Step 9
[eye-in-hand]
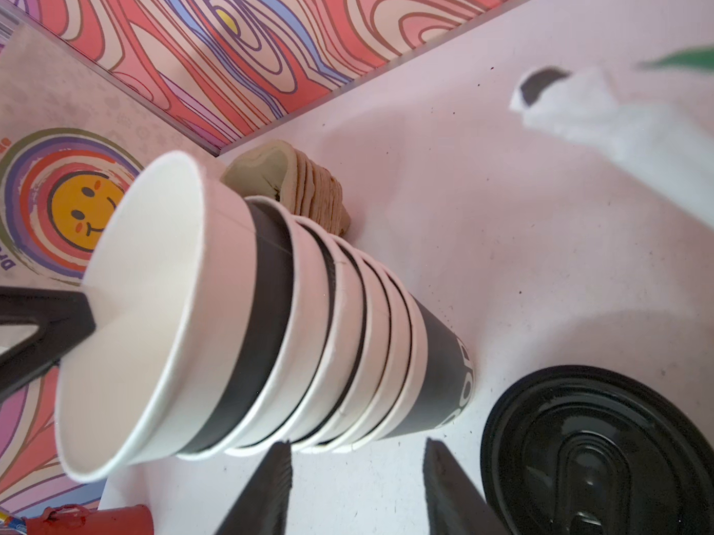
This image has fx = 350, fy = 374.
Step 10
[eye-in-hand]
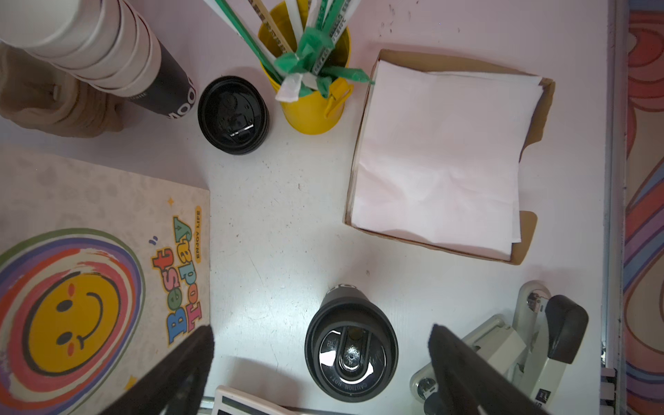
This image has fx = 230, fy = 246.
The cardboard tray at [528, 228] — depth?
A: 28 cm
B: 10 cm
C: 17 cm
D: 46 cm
A: 28 cm
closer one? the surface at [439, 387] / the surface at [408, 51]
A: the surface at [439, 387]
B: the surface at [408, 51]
A: the surface at [439, 387]
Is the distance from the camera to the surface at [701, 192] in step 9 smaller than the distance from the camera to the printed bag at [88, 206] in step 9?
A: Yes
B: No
A: Yes
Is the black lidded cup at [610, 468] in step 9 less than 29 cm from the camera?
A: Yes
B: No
A: Yes
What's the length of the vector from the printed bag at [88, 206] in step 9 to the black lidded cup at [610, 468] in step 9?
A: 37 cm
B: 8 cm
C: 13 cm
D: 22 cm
A: 37 cm
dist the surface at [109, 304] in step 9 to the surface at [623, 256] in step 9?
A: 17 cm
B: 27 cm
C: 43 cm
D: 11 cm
B: 27 cm
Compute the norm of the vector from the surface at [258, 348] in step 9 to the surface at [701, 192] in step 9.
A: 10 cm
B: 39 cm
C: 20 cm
A: 10 cm
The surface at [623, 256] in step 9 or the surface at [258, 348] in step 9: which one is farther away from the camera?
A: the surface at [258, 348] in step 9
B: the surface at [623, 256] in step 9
B: the surface at [623, 256] in step 9
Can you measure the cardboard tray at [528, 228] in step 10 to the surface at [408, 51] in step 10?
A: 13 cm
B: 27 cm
B: 27 cm
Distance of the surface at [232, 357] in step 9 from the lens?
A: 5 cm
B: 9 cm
B: 9 cm
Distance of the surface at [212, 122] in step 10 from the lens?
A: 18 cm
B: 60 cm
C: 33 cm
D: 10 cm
C: 33 cm
